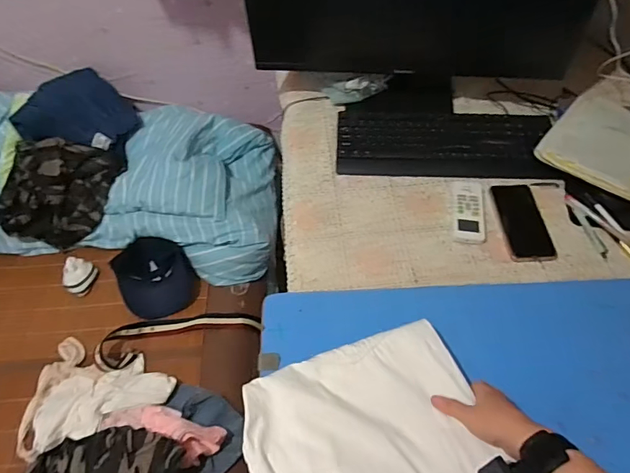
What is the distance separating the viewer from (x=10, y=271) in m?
1.156

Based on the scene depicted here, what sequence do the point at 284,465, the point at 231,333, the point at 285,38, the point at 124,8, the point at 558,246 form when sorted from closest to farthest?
the point at 284,465, the point at 558,246, the point at 285,38, the point at 231,333, the point at 124,8

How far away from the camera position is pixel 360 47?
1005mm

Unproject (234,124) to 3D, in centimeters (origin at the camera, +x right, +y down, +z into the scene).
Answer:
(-22.3, -31.1, 122.7)

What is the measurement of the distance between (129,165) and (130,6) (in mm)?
418

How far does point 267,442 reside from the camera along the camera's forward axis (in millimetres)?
517

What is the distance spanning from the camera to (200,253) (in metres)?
1.105

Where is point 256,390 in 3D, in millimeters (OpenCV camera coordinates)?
(-72, 190, 546)

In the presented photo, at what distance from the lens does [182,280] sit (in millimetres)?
1104

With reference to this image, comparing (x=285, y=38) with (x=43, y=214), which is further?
(x=43, y=214)

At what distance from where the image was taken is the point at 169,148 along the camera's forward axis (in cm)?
113.8

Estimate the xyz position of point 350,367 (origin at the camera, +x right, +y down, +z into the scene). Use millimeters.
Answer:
(47, 172, 582)

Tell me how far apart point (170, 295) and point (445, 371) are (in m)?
0.741

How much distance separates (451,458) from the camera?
1.701 feet

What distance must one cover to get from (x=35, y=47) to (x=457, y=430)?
4.544ft

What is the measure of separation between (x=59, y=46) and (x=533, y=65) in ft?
3.971

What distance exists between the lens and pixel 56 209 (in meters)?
1.145

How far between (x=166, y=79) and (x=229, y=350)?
0.821 metres

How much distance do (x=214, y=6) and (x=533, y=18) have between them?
75.4 centimetres

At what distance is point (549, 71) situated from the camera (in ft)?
2.957

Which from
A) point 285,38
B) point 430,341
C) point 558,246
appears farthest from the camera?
point 285,38

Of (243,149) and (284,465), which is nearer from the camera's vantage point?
(284,465)

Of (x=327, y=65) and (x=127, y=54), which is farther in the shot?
(x=127, y=54)
